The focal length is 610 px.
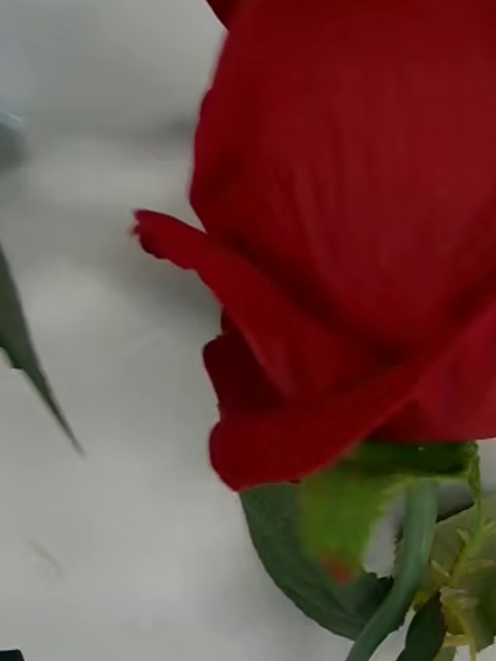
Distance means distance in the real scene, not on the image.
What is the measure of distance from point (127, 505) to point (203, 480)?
2.0 centimetres

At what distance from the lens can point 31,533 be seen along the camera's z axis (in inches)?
5.94

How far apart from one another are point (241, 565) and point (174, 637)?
30mm

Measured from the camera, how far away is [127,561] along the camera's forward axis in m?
0.150

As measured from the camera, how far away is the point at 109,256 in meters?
0.127

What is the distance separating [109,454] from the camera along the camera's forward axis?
0.463 ft

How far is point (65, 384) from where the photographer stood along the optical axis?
0.451 ft

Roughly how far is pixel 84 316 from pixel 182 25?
0.196ft

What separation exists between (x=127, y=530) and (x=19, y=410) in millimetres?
38

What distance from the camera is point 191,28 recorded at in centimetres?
11.2

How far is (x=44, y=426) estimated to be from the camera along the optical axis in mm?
141

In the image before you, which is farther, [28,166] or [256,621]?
[256,621]

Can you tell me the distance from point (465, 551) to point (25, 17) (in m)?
0.140

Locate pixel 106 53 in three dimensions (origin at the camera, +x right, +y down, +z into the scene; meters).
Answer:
(-0.026, -0.051, 0.116)

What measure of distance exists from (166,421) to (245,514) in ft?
0.095

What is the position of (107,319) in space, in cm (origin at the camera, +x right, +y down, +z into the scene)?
(-2.9, -0.2, 13.1)

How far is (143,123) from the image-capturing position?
119 millimetres

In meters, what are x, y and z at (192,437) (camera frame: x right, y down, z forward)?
(-0.012, 0.024, 0.137)

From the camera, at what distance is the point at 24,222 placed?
128 mm

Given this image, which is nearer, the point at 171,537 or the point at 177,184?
the point at 177,184
